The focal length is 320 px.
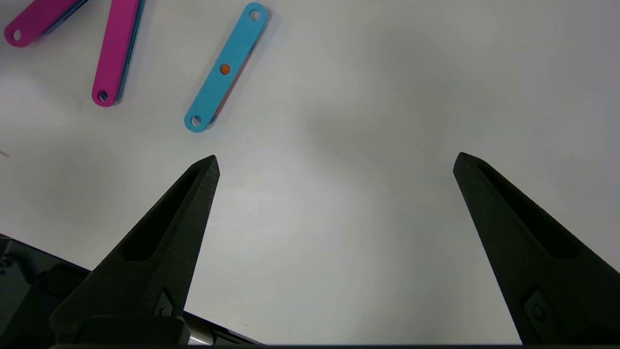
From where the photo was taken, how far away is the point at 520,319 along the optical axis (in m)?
0.090

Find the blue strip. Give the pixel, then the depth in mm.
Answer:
[225, 68], 267 mm

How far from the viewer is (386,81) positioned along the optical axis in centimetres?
27.3

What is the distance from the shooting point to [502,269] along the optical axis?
0.323 feet

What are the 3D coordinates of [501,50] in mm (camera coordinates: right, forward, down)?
(163, 269, -110)

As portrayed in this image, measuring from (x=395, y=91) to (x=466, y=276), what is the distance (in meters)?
0.182

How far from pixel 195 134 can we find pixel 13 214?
0.192 meters

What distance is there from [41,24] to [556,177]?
464 mm

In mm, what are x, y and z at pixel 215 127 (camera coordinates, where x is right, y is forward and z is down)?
(-86, 281, -46)

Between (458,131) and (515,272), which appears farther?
(458,131)

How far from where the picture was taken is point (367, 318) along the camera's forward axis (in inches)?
11.76

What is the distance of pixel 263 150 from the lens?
0.283 m

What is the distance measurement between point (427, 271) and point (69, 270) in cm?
40.6

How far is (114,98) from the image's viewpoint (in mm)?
269

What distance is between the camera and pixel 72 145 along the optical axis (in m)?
0.286

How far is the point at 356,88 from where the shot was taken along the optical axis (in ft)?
0.901

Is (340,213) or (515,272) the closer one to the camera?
(515,272)

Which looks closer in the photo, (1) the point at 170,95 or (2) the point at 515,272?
(2) the point at 515,272
